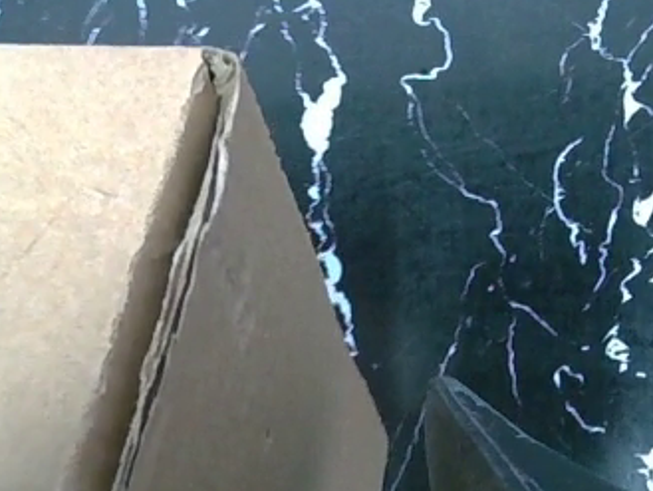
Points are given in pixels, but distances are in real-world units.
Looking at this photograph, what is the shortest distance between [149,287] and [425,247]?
0.180 meters

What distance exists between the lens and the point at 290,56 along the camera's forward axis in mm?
281

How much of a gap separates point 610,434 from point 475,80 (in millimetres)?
121

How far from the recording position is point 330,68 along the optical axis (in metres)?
0.277

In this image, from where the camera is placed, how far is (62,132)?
91 mm

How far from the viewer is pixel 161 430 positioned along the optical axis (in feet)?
0.280

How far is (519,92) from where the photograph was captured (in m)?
0.260

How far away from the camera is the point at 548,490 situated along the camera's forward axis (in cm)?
8.9

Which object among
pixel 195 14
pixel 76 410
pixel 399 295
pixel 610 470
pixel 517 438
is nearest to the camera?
pixel 76 410

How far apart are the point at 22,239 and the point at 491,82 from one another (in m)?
0.204

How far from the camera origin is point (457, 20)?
27.0 centimetres

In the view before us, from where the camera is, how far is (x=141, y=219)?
8.4 centimetres

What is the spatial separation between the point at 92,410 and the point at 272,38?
8.92 inches

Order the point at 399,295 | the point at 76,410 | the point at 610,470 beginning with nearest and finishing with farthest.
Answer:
the point at 76,410 < the point at 610,470 < the point at 399,295

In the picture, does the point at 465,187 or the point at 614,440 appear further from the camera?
the point at 465,187

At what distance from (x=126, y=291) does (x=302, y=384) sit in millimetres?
62

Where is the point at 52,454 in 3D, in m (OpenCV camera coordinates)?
(-0.027, 0.021, 0.075)

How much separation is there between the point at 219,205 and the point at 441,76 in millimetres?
189

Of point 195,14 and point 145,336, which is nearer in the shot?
point 145,336

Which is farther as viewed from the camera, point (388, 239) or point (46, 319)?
point (388, 239)

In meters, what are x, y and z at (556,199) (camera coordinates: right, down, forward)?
(0.073, -0.014, 0.250)

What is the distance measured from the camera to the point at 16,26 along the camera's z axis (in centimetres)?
31.2

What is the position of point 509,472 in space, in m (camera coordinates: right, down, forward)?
(0.022, 0.028, 0.095)
